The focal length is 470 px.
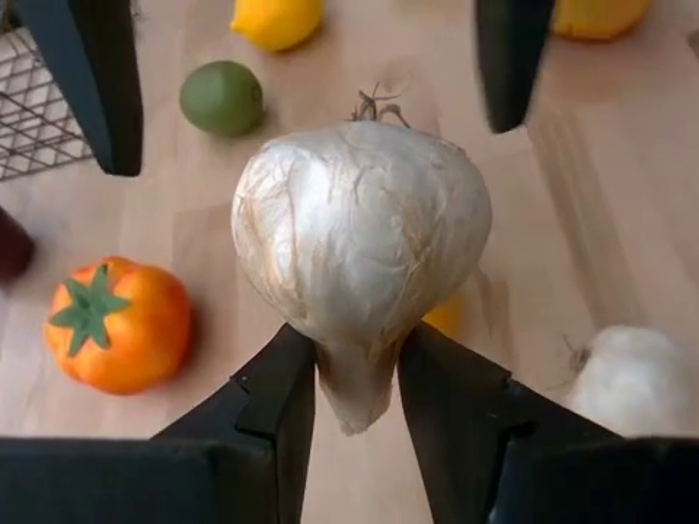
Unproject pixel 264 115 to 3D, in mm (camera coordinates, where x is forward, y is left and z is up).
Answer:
(338, 62, 106)

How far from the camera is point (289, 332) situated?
96 millimetres

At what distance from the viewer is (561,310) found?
0.785 feet

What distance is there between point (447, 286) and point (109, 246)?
0.312m

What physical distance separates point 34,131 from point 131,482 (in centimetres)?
47.2

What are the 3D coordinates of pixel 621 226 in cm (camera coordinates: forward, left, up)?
(24.8, -13.7, 1.8)

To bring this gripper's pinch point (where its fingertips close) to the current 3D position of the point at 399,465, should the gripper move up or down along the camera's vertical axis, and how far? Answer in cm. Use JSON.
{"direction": "down", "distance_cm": 7.9}

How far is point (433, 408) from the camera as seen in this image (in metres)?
0.083

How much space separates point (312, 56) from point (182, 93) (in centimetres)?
9.9

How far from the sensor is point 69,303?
0.241 m

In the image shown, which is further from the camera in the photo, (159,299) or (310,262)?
(159,299)

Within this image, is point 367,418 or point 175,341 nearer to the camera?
point 367,418

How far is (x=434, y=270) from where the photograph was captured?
77 mm

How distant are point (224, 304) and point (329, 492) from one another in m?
0.124

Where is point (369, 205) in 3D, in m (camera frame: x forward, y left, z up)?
(0.072, -0.003, 0.008)

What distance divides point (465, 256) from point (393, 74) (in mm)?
271

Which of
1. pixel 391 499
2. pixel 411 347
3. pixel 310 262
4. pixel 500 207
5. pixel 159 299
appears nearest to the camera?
pixel 310 262

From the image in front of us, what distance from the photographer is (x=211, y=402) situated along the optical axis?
2.61 inches

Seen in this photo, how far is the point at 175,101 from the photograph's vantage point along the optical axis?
1.207 ft

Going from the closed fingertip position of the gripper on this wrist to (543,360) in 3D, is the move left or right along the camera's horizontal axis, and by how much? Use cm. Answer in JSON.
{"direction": "right", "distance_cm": 9.1}

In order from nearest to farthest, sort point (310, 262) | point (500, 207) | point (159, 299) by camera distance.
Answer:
point (310, 262) → point (159, 299) → point (500, 207)

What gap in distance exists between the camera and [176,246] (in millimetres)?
313

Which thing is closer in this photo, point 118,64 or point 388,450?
point 118,64

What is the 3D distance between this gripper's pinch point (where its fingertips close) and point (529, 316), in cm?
15.9

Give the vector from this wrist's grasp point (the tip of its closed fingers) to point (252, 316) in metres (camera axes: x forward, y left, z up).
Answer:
(0.170, 0.060, -0.013)

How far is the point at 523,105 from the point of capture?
3.53 inches

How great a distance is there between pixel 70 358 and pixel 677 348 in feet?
0.911
